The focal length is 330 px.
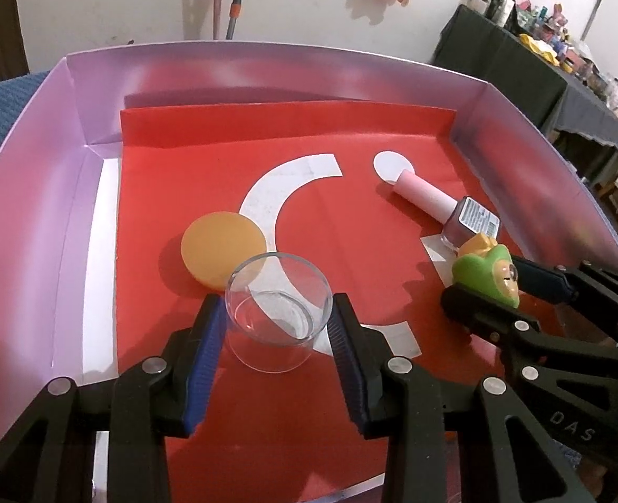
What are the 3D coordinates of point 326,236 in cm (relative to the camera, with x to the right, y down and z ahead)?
(1.0, -0.8, 17.6)

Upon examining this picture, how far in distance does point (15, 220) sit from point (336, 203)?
0.17 meters

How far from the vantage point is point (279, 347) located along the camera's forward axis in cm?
11.1

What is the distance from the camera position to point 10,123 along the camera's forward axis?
0.535 ft

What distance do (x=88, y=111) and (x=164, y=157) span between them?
5.8 cm

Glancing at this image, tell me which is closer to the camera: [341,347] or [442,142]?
[341,347]

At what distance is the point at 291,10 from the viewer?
0.97m

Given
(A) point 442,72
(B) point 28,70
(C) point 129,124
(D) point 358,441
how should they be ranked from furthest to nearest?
(B) point 28,70 → (A) point 442,72 → (C) point 129,124 → (D) point 358,441

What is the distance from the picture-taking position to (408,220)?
198 millimetres

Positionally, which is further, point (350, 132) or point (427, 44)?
point (427, 44)

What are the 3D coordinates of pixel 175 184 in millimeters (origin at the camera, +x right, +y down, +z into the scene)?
(-75, -37, 169)

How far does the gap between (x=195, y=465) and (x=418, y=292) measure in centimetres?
13.6

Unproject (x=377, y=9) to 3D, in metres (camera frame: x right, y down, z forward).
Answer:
(0.313, -0.971, 1.047)

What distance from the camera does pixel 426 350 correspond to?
151 millimetres

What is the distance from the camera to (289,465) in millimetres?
108

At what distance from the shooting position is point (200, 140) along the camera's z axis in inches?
7.33

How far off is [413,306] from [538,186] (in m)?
0.14

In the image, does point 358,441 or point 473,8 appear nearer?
point 358,441

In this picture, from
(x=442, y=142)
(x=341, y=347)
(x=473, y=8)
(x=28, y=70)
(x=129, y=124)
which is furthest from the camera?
(x=473, y=8)

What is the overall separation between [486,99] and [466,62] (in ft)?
4.20

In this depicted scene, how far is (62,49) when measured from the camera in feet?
2.58

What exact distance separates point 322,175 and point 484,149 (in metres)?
0.15

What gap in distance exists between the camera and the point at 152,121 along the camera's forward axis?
0.16 m
